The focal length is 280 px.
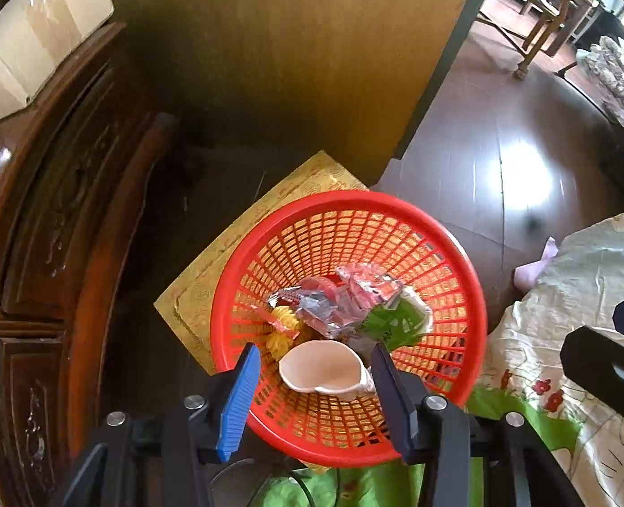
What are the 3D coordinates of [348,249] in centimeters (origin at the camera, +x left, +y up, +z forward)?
(-3.9, 0.4, 29.3)

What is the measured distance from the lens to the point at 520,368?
0.881ft

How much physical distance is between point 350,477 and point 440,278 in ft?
1.020

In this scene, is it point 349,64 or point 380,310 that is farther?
point 349,64

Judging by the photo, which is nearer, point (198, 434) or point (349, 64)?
point (198, 434)

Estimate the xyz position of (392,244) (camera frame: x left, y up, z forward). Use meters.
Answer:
(-0.076, 0.009, 0.254)

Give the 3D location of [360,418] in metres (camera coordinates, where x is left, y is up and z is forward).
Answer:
(-0.045, -0.153, 0.221)

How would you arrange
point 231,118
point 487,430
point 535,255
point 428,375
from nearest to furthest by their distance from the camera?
1. point 487,430
2. point 428,375
3. point 231,118
4. point 535,255

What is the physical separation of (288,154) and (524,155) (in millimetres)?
741

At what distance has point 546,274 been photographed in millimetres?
451

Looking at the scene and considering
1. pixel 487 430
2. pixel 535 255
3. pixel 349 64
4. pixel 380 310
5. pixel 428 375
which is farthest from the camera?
pixel 535 255

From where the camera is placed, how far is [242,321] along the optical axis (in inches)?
8.68

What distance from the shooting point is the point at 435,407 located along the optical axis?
6.4 cm

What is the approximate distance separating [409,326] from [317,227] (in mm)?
128

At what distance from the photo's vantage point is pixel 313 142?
1.663 ft

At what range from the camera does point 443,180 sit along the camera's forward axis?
24.20 inches

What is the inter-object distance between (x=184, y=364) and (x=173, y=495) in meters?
0.545

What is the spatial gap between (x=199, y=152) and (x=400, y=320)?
57.9 cm

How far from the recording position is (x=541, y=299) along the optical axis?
0.379m

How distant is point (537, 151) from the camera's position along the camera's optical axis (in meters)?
0.660

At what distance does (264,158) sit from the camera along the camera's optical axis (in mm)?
587

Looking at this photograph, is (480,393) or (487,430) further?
(480,393)

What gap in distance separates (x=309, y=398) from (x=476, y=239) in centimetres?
54.0
